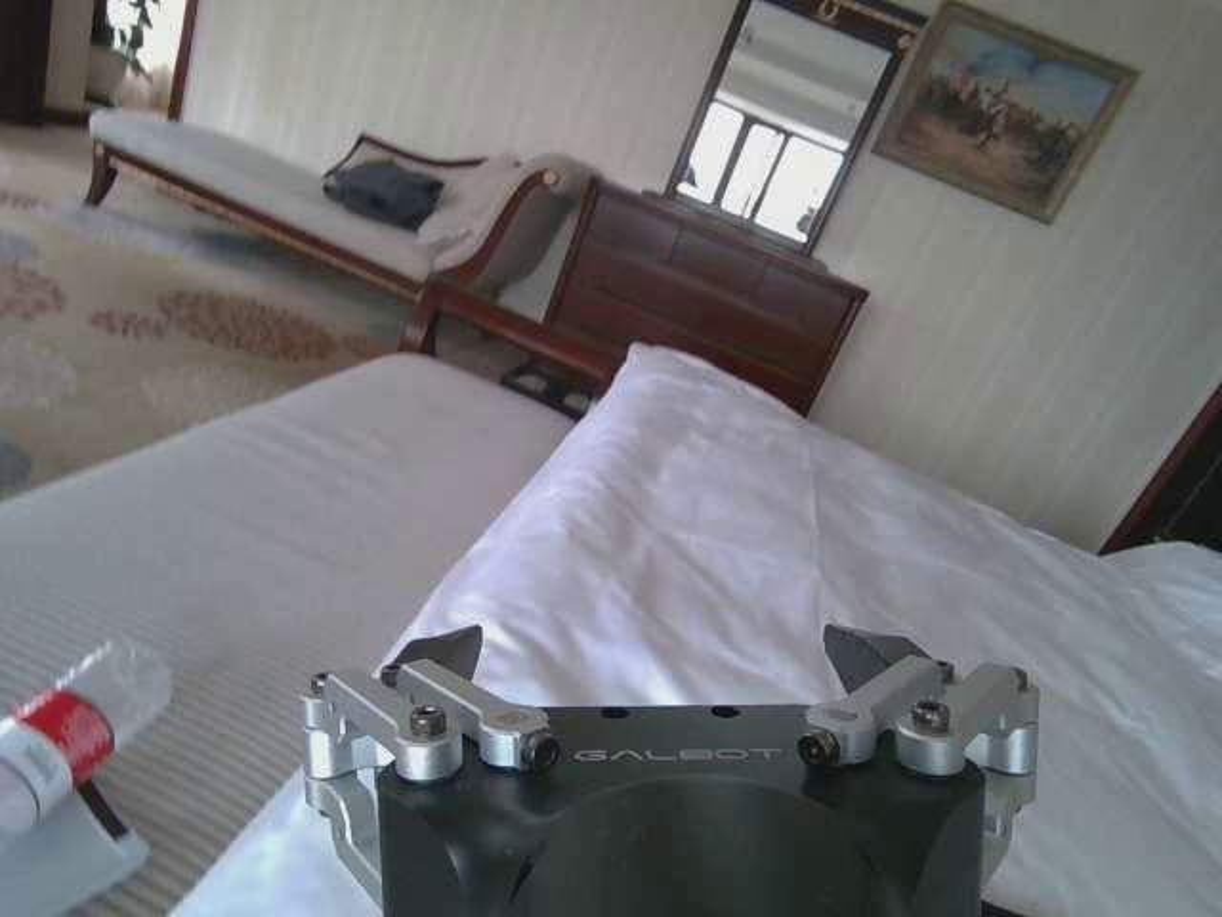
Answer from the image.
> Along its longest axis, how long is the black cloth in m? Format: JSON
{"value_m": 0.42}
